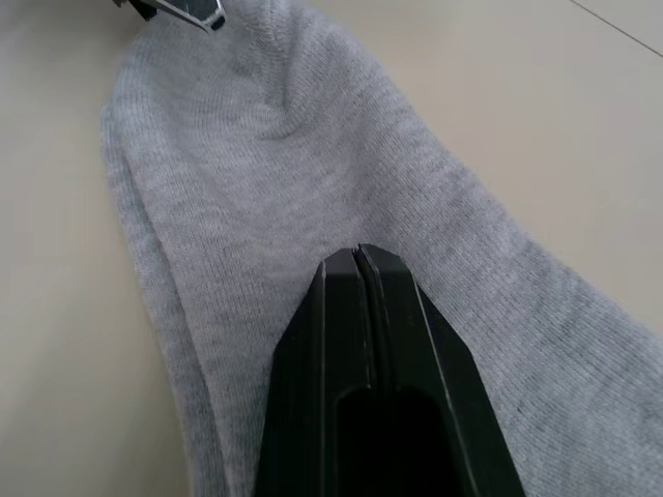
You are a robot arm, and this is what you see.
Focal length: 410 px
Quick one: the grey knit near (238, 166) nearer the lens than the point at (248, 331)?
No

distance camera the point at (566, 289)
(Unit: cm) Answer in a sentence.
In camera coordinates, the point at (566, 289) has a depth of 8 cm.

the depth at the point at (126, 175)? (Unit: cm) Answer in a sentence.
The estimated depth of the point at (126, 175) from the camera is 11 cm.

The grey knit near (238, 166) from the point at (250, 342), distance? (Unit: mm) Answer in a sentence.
The estimated distance from the point at (250, 342) to the grey knit near (238, 166) is 52 mm.

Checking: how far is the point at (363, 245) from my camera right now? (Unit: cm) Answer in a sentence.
The z-distance from the camera to the point at (363, 245) is 8 cm.

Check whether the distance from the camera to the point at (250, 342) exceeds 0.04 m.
Yes

